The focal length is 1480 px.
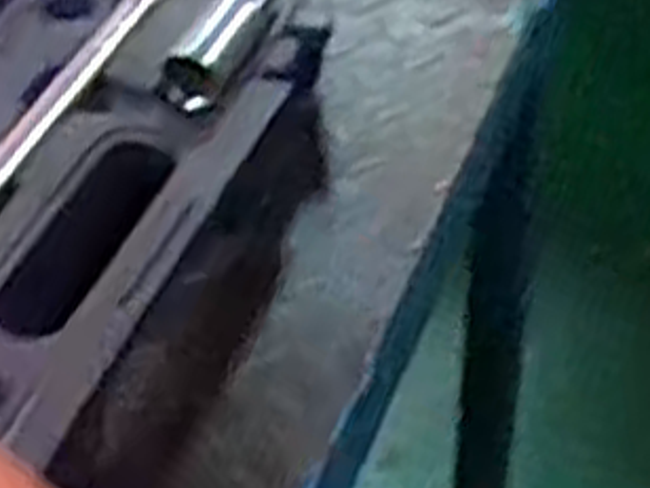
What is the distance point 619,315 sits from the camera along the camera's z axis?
0.805m

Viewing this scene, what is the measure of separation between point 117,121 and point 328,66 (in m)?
0.107

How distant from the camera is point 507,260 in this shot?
0.805 m

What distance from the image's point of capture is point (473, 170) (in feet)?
2.495

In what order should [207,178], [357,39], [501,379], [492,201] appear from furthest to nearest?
[501,379] > [492,201] > [357,39] > [207,178]

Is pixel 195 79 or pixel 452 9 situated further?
pixel 452 9

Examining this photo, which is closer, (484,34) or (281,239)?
(281,239)

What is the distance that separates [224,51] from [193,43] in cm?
1.7

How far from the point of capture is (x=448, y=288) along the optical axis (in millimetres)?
837

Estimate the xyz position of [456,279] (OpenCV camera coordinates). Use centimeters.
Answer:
(7.4, 2.0, 83.2)

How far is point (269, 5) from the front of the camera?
0.606 metres

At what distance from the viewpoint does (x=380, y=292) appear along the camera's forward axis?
55.7cm

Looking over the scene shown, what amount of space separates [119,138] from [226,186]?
44 mm

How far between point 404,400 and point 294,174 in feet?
1.159

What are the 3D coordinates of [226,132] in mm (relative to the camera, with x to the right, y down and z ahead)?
(-38, -43, 563)

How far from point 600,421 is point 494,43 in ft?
1.002

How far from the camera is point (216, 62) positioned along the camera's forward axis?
1.863 ft

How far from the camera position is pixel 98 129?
0.558 meters

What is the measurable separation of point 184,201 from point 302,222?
50 millimetres

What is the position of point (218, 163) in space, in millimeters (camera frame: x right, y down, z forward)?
(-40, -30, 555)

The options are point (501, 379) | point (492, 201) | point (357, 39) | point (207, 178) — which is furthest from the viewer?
point (501, 379)

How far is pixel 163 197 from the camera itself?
0.548 meters
